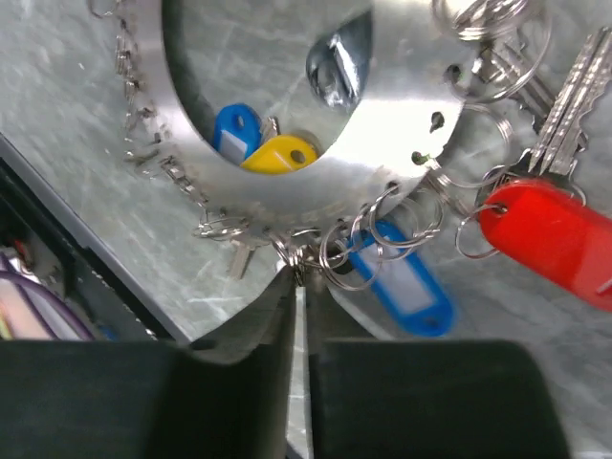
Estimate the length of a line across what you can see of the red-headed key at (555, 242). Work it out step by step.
Actual size ~ 2.1 cm
Edges: (538, 273), (580, 202)
Size in the image = sqrt((580 - 538)**2 + (273 - 202)**2) = 82 px
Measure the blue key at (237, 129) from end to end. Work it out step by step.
Actual size ~ 2.2 cm
Edges: (237, 104), (237, 163)
Size in the image = 163 - 104 = 59 px
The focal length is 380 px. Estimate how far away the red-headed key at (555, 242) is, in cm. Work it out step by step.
Distance from the camera = focal length * actual size / size in the image = 380 * 2.1 / 82 = 9.7 cm
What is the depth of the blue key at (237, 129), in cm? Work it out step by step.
Distance from the camera = focal length * actual size / size in the image = 380 * 2.2 / 59 = 14.2 cm
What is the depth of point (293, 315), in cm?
12.1
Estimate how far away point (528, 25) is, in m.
0.087
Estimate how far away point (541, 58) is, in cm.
8.8
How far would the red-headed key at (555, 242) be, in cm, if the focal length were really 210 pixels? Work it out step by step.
Distance from the camera = focal length * actual size / size in the image = 210 * 2.1 / 82 = 5.4 cm
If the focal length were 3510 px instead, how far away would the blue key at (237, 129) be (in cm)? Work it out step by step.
Distance from the camera = focal length * actual size / size in the image = 3510 * 2.2 / 59 = 130.9 cm
